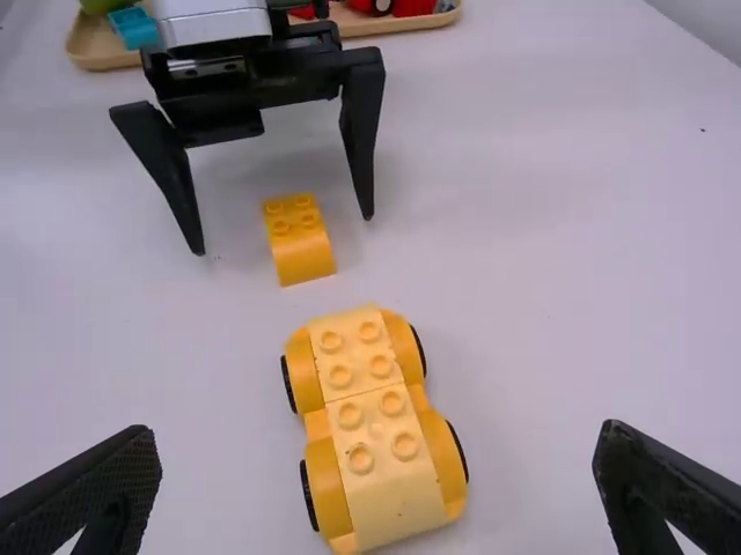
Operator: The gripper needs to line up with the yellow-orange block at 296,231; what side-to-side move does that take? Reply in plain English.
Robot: I need to move sideways to line up with the yellow-orange block at 296,231, and the move is 4.2 centimetres to the left.
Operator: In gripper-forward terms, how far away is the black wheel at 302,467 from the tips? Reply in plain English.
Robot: Looking down the gripper's axis, the fingertips are behind the black wheel at 302,467 by 5.1 centimetres.
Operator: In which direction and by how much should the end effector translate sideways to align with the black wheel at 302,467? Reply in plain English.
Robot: Lining my fingers up with the black wheel at 302,467 takes a sideways move of 2.7 centimetres to the left.
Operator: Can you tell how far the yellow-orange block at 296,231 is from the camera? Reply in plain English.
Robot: From the viewpoint of this photo, the yellow-orange block at 296,231 is 24.9 centimetres away.
